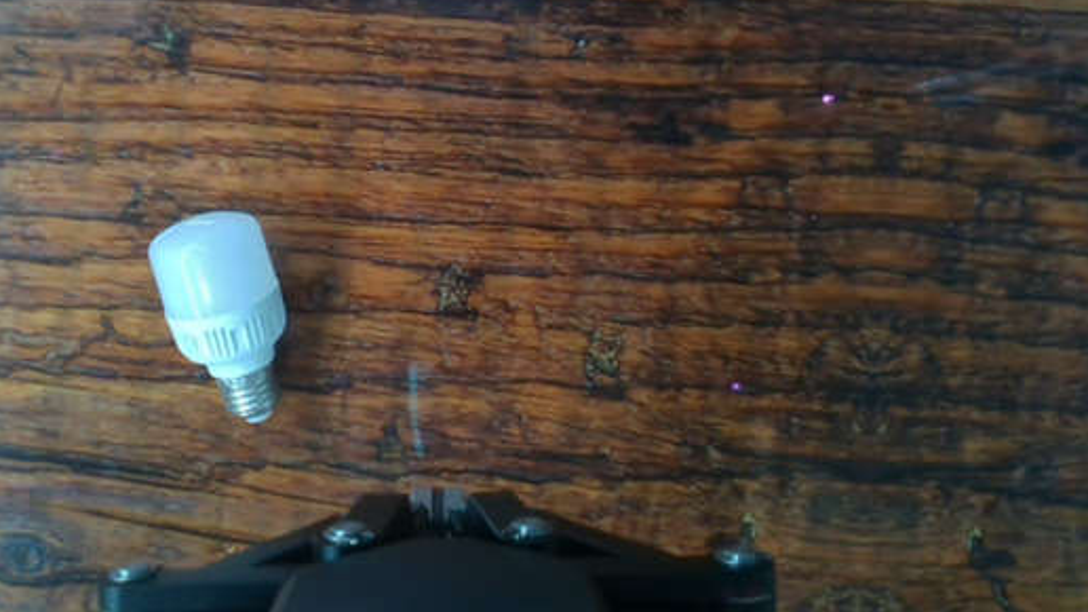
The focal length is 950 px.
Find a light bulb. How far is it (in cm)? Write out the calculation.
Pixel: (214, 273)
Endpoints: (195, 218), (263, 421)
Apparent size = √((263 - 195)² + (421 - 218)²) = 214 px
True size ≈ 9.7 cm
Depth = focal length × true size / apparent size = 950 × 9.7 / 214 = 43.1 cm
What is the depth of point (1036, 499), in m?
0.44
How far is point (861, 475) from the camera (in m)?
0.44
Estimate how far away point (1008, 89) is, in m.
0.44
